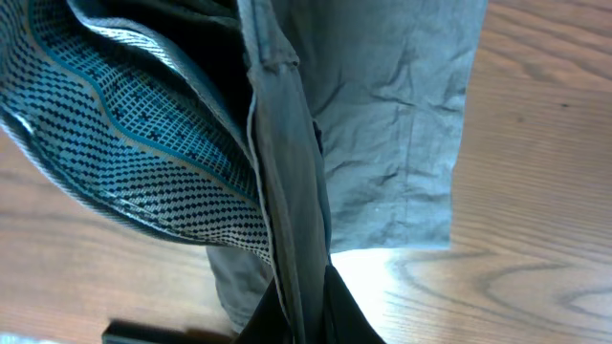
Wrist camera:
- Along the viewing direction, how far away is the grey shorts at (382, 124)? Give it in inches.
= 11.9
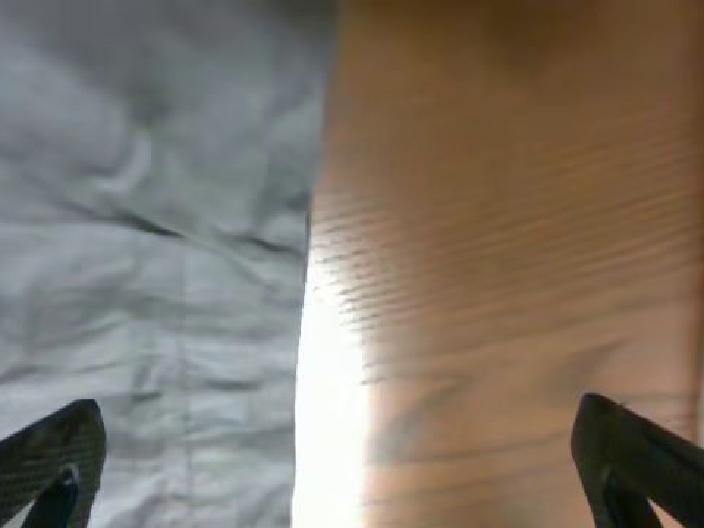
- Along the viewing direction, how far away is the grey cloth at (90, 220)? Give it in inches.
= 6.5
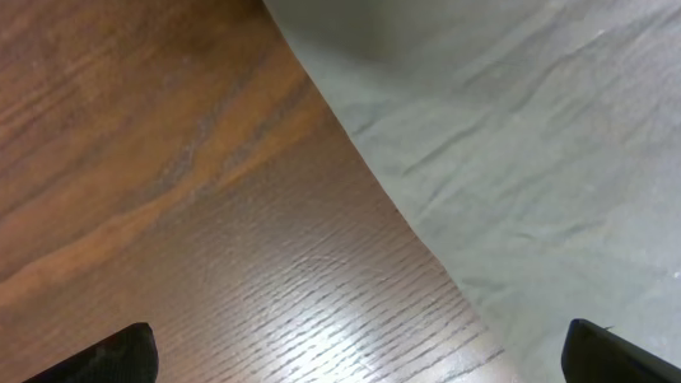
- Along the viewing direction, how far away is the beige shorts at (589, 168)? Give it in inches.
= 7.7
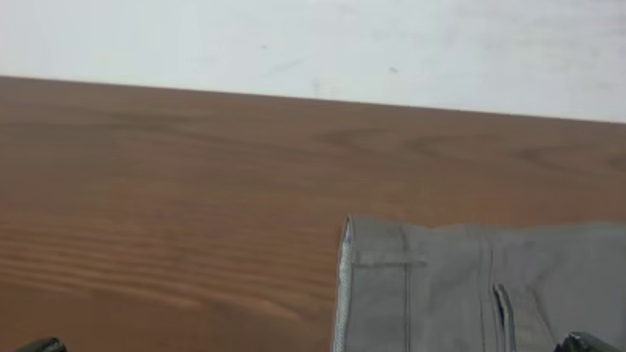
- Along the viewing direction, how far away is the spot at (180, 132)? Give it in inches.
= 21.0
